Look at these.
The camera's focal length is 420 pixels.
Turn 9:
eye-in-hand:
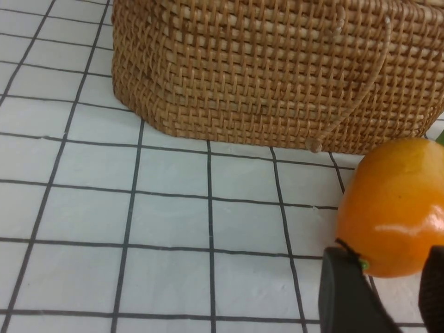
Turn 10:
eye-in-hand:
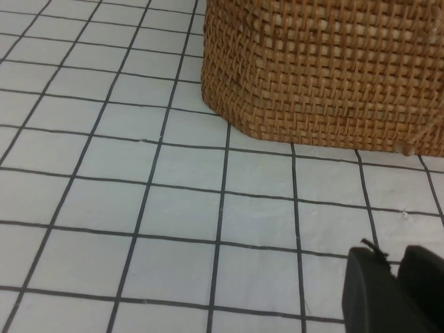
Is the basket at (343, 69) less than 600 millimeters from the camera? yes
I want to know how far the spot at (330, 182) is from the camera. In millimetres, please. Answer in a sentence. The distance between the lens and the spot at (330, 182) is 304 millimeters.
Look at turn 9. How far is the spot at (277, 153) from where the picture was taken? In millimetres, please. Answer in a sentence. The camera is separated from the spot at (277, 153) by 324 millimeters.
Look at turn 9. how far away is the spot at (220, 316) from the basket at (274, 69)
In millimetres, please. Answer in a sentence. A straight line from the basket at (274, 69) to the spot at (220, 316) would be 157 millimeters long.
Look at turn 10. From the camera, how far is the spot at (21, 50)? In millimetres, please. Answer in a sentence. The spot at (21, 50) lies at roughly 388 millimeters from the camera.
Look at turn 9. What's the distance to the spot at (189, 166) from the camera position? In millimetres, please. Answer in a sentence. The distance from the camera to the spot at (189, 166) is 297 millimeters.
